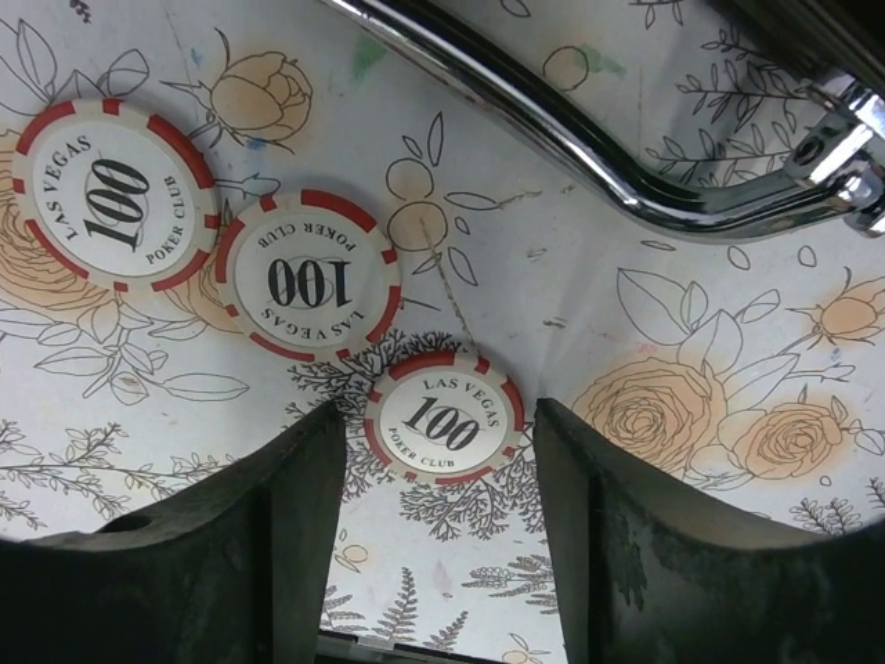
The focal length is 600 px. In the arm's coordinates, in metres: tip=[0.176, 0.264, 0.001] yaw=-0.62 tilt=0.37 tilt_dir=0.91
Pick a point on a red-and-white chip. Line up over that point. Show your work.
Red-and-white chip: pixel (112, 179)
Where the gripper would land: (439, 408)
Offset right in the picture: about -0.065 m
Offset up in the picture: about 0.060 m
Picture right, in the arm's axes = (cos(yaw), sin(yaw)) = (cos(-0.62), sin(-0.62)) = (0.814, -0.581)
Picture up, in the arm's axes = (-sin(yaw), cos(yaw)) = (0.581, 0.814)
Move = offset right * picture right + offset up * picture up = -0.065 * (0.814, -0.581) + 0.060 * (0.581, 0.814) = (-0.018, 0.087) m
Goal = tip + move = (0.176, 0.264) + (-0.018, 0.087) = (0.158, 0.351) m
Distance to move = sqrt((-0.018)^2 + 0.087^2) = 0.089 m
Lined up already (within 0.02 m)? 0.089 >= 0.02, so no
